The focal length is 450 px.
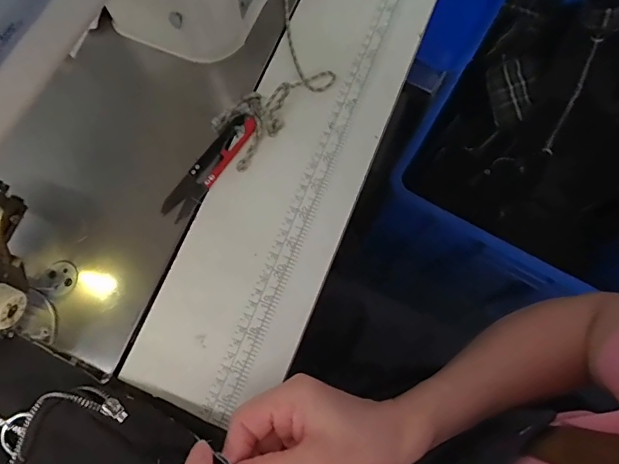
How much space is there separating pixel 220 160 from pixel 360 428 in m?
0.226

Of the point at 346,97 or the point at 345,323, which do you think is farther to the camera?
the point at 345,323

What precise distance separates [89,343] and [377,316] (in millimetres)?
290

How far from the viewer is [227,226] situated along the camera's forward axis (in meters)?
0.356

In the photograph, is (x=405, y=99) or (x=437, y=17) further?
(x=405, y=99)

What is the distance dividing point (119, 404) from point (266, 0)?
354 mm

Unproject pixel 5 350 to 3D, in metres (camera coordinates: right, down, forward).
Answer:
(-0.226, 0.088, 0.327)

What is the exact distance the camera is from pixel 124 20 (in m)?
0.383

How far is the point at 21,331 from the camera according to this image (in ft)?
1.078

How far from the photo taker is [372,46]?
15.77 inches

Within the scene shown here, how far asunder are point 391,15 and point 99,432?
40.7cm

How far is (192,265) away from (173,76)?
0.216 m

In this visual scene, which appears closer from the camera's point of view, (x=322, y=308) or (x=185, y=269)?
(x=185, y=269)

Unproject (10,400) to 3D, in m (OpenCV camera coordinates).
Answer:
(-0.217, 0.122, 0.319)

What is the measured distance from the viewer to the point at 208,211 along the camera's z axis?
0.358m

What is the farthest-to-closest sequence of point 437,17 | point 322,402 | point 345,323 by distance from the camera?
point 437,17
point 345,323
point 322,402

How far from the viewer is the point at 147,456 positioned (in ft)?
0.904

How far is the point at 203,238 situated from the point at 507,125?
832mm

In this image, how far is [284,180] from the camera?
0.368m

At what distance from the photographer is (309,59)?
15.59 inches

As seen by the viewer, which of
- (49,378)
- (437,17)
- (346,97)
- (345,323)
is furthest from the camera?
(437,17)

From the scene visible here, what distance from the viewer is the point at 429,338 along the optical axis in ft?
1.529

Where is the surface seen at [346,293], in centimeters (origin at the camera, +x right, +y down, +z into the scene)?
(4.0, 6.6, 48.7)
